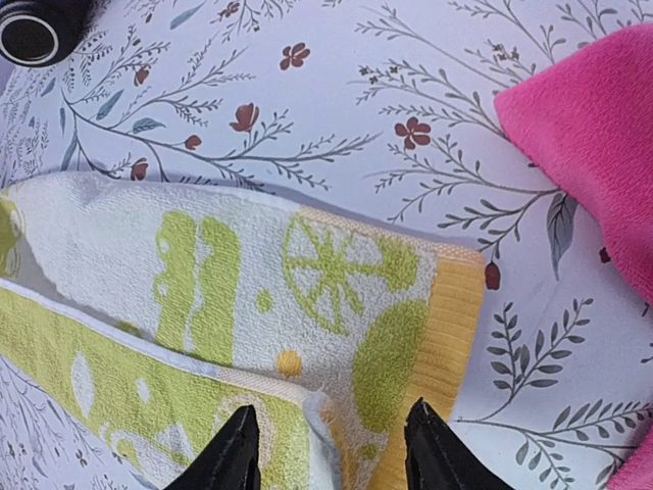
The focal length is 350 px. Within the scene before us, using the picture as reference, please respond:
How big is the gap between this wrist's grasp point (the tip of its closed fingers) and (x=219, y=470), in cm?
4.1

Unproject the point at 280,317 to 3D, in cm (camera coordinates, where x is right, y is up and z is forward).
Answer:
(-1.9, -3.0, 13.8)

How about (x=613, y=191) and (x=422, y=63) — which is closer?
(x=613, y=191)

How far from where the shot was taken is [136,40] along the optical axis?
205 mm

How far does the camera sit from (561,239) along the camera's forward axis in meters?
0.110

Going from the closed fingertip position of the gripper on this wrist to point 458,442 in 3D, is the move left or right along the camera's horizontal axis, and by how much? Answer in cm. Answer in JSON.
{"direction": "right", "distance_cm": 2.9}

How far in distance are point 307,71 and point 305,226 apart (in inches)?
2.97

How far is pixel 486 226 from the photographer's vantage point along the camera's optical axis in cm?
12.0

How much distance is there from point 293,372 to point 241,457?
0.059 metres

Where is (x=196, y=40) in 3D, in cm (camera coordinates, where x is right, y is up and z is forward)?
(-8.2, 12.6, 18.1)

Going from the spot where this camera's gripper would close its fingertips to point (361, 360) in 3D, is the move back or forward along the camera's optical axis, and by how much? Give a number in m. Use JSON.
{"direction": "forward", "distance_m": 0.032}

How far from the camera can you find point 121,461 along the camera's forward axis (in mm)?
160

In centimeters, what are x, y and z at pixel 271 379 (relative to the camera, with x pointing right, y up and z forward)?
(-2.3, -5.5, 13.2)

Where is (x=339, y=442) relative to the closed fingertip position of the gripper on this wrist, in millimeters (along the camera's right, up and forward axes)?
(3, -22, 22)

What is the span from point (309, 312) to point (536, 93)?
0.114 meters

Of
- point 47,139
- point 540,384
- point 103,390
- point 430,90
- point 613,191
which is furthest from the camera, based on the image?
point 47,139

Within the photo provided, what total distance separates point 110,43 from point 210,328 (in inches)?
9.94

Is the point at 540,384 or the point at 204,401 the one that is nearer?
the point at 540,384

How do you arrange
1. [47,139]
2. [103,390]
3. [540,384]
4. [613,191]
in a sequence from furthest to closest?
1. [47,139]
2. [103,390]
3. [540,384]
4. [613,191]

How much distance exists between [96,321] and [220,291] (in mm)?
93

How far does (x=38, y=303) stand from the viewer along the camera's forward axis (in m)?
0.187

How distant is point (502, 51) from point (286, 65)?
0.103 metres

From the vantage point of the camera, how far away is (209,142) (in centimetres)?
16.3

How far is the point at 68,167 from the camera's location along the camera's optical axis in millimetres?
207

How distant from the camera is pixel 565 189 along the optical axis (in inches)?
4.19

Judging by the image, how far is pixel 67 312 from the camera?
7.01 inches
